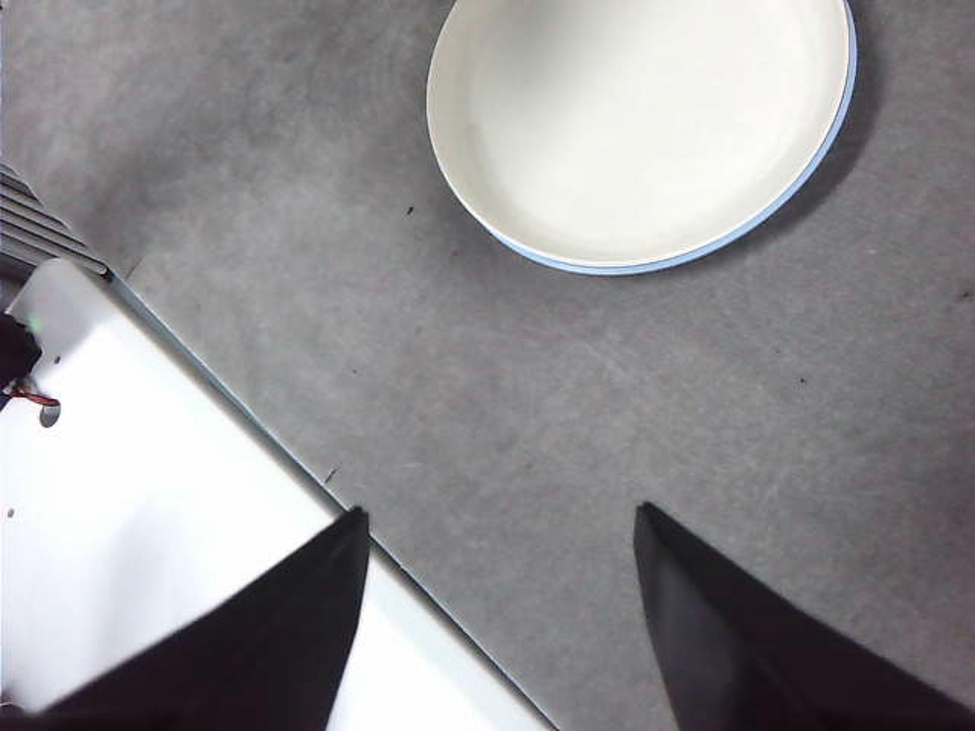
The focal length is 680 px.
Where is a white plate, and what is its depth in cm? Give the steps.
Pixel: (640, 124)
Edges: (430, 137), (835, 137)
Apparent size = 835 - 430 = 405 px
Physical size: about 19.8 cm
Depth = focal length * physical size / apparent size = 680 * 19.8 / 405 = 33.2 cm
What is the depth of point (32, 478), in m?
0.449
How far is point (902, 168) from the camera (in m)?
0.306
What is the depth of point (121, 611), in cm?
39.9
